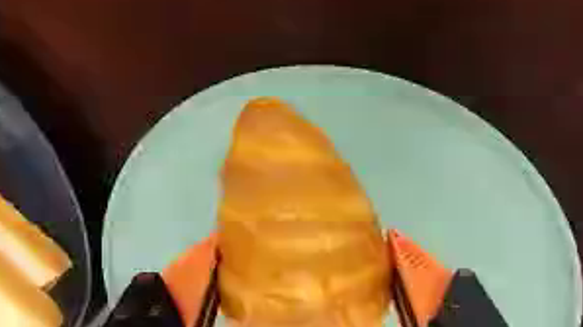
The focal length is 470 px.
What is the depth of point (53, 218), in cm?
27.5
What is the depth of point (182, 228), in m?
0.26
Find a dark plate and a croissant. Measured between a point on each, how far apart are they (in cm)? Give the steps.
Dark plate: at (24, 130), depth ≈ 25.4 cm
Croissant: at (302, 257), depth ≈ 15.2 cm
Gap in the image plane ≈ 16.1 cm
Depth gap = 25.4 - 15.2 = 10.2 cm
Total distance = √(gap in the image plane² + depth gap²) = √(16.1² + 10.2²) = 19.1 cm
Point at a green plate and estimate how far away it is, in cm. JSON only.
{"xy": [493, 208], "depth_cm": 22.0}
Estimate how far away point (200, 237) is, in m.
0.26
